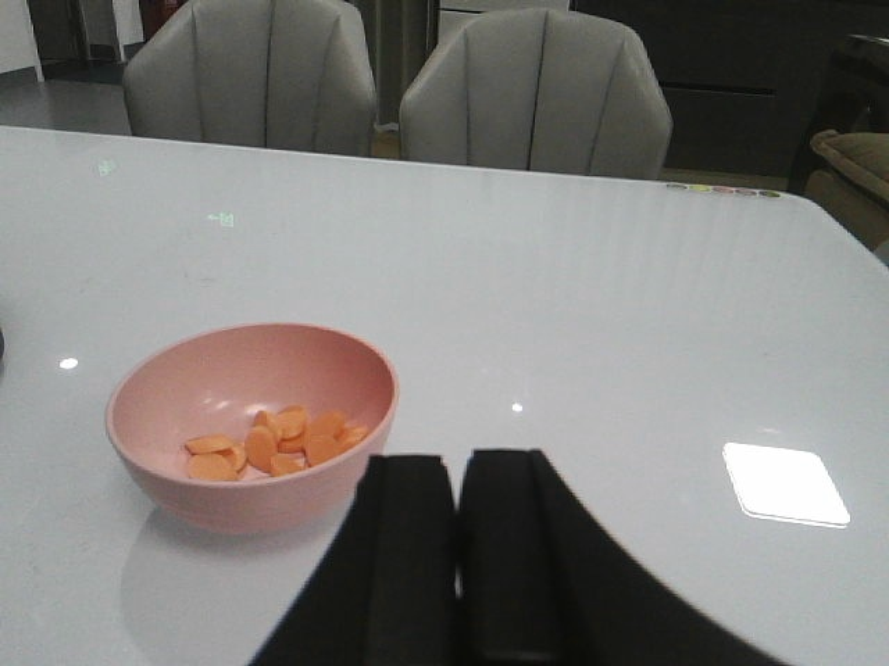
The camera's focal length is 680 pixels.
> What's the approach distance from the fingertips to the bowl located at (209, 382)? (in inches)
~9 in
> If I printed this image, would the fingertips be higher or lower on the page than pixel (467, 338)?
lower
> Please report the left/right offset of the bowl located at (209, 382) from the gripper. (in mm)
left: 132 mm
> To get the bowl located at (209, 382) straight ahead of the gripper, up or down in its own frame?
down
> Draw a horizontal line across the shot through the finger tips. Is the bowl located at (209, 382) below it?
no
